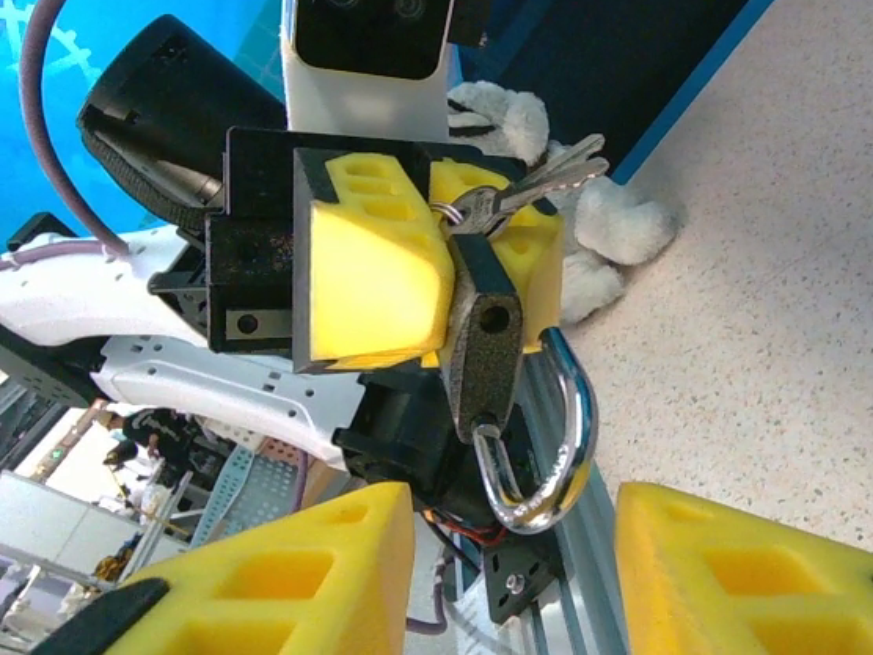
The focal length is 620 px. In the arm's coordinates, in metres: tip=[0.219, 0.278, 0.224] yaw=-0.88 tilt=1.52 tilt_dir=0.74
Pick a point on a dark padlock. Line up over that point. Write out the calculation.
Dark padlock: pixel (484, 327)
Going straight down, the gripper lands at: (520, 516)
Gap right in the picture ≈ 0.009 m (measured parallel to the ground, though from here the point appears left of the landing spot)
Gap up in the picture ≈ 0.027 m
Picture right, in the arm's axes = (cos(yaw), sin(yaw)) = (cos(-0.88), sin(-0.88)) = (0.637, -0.771)
Picture up, in the arm's axes = (-sin(yaw), cos(yaw)) = (0.771, 0.637)
Move = gap right * picture right + gap up * picture up = 0.009 * (0.637, -0.771) + 0.027 * (0.771, 0.637) = (0.027, 0.010) m
Goal = tip + move = (0.219, 0.278) + (0.027, 0.010) = (0.246, 0.288) m
Distance to move = sqrt(0.027^2 + 0.010^2) = 0.029 m
Lined up already (within 0.02 m)? 0.029 >= 0.02, so no
